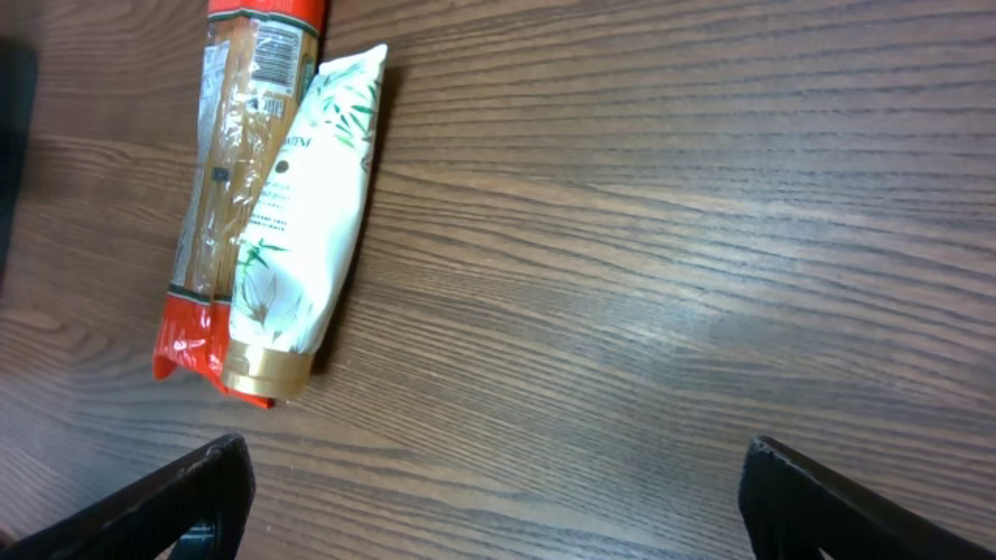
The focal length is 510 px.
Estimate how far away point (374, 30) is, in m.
0.33
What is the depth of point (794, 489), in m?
0.08
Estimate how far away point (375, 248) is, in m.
0.31
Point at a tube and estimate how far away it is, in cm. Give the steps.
Position in the image: (302, 231)
Edges: (258, 393), (346, 58)
Size in pixels = sqrt((346 - 258)^2 + (393 - 58)^2) = 346 px
Real size: about 20.0 cm
Distance = focal length * real size / size in pixels = 510 * 20.0 / 346 = 29.5 cm
